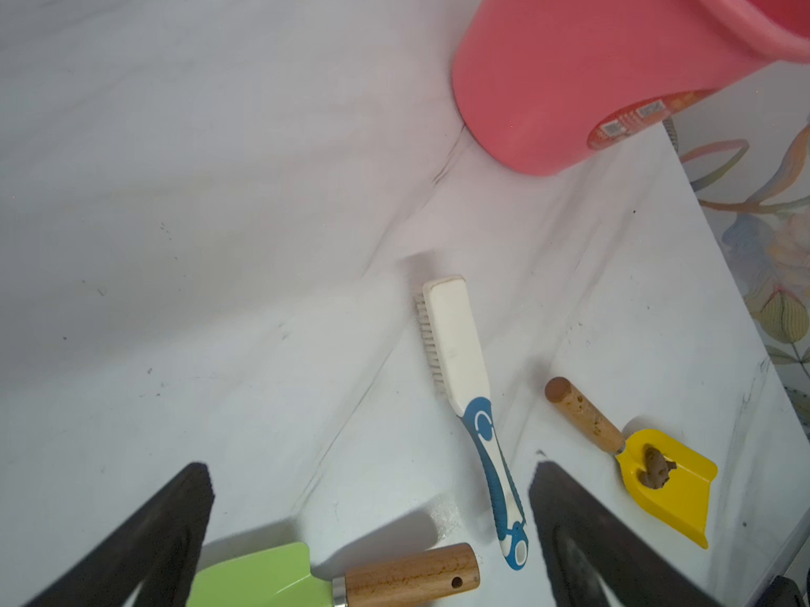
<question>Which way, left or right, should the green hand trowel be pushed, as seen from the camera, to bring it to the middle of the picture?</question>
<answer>right</answer>
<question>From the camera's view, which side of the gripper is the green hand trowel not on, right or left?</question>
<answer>right</answer>
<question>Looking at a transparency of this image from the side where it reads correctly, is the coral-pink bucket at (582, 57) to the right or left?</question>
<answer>right</answer>
